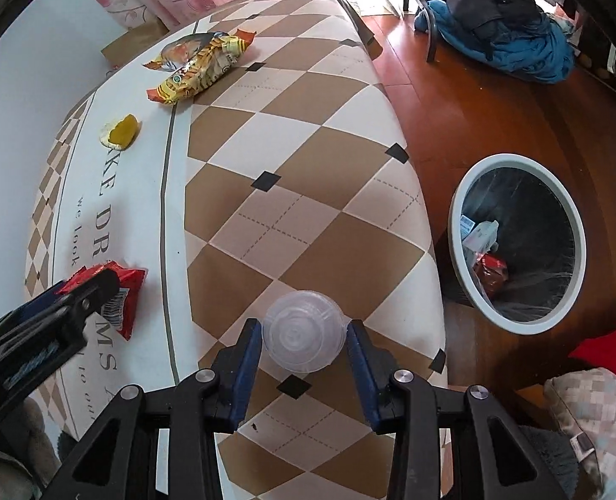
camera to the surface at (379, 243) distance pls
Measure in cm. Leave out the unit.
13.1
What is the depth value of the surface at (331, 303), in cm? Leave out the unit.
12.7
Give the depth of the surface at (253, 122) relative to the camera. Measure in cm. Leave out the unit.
16.6
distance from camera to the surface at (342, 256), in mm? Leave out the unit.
134
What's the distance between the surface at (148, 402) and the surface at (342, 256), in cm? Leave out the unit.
10.9
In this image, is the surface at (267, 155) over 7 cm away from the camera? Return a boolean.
true
